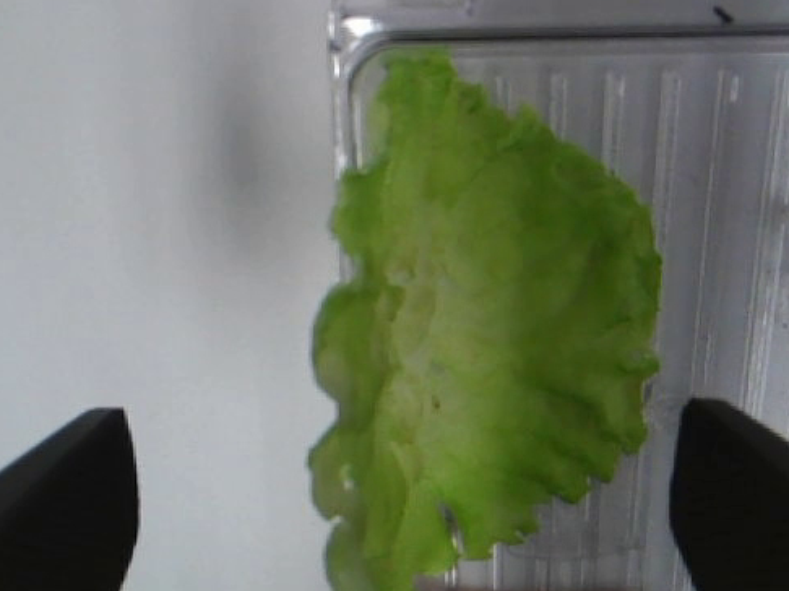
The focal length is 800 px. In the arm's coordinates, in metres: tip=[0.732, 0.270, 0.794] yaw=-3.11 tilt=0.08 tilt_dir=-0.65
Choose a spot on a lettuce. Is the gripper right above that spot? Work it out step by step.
Lettuce: at (482, 358)
Where the gripper would land: (410, 351)
Gap right in the image ≈ 0.015 m
Gap up in the image ≈ -0.006 m
Image right, in the arm's axes = (cos(yaw), sin(yaw)) = (cos(-3.11), sin(-3.11)) = (-1.000, -0.032)
Image up, in the arm's axes = (-sin(yaw), cos(yaw)) = (0.032, -1.000)
Move = gap right × image right + gap up × image up = 0.015 × (-1.000, -0.032) + (-0.006) × (0.032, -1.000) = (-0.015, 0.006) m
New position = tip + move = (0.732, 0.270) + (-0.015, 0.006) = (0.717, 0.276) m
Length of the move = √((-0.015)² + 0.006²) = 0.016 m
Lined up (within 0.02 m)? 0.016 < 0.02, so yes
